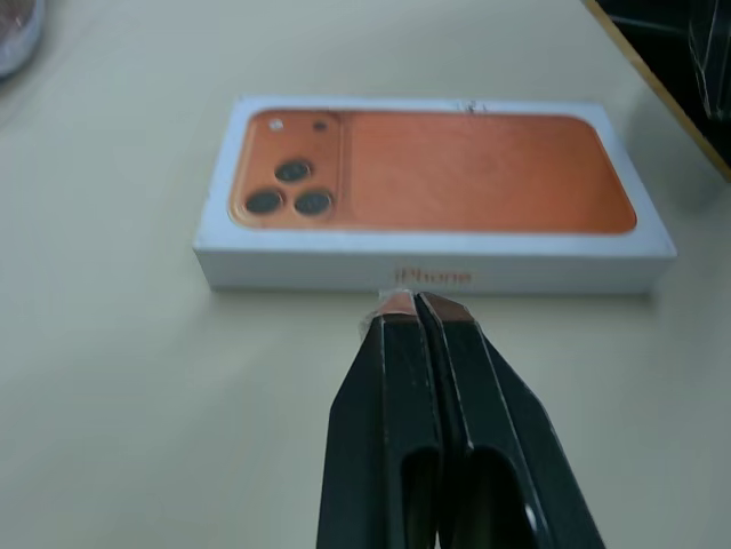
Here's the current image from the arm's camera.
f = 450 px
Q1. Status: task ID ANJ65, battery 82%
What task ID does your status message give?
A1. Task ID ANJ65

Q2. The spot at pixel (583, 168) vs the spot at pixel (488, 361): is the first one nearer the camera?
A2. no

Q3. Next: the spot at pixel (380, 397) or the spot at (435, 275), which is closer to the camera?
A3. spot at pixel (380, 397)

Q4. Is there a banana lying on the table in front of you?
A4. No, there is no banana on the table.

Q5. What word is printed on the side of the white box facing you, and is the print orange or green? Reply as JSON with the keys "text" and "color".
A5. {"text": "iPhone", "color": "orange"}

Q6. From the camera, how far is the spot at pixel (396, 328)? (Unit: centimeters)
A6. 7.4

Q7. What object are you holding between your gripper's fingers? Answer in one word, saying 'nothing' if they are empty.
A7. Nothing

